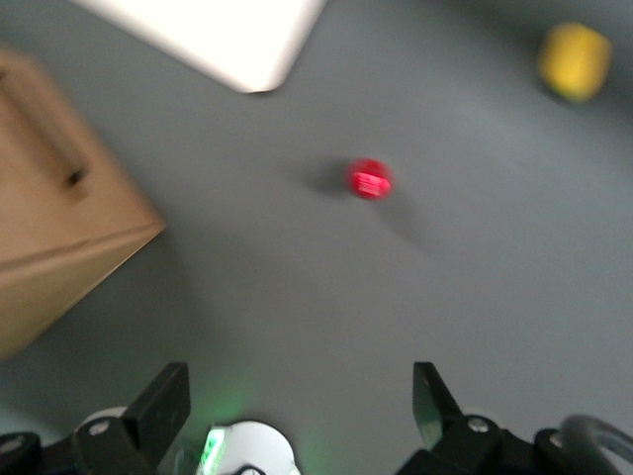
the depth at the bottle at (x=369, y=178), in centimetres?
52.0 centimetres.
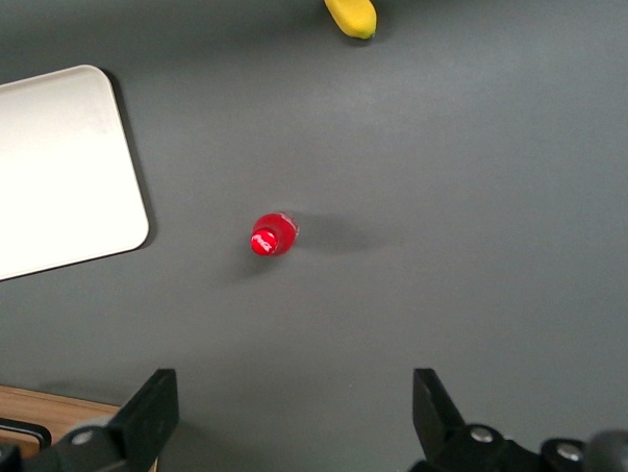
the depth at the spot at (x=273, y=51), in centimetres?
56.5 centimetres.
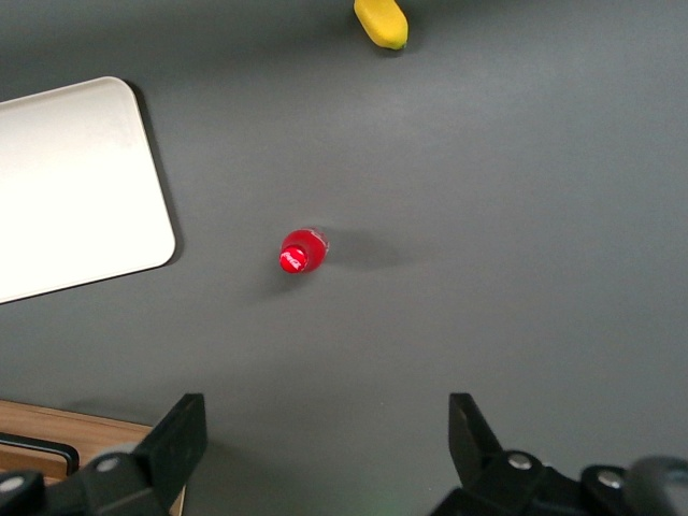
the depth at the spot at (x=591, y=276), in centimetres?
58.8 centimetres.
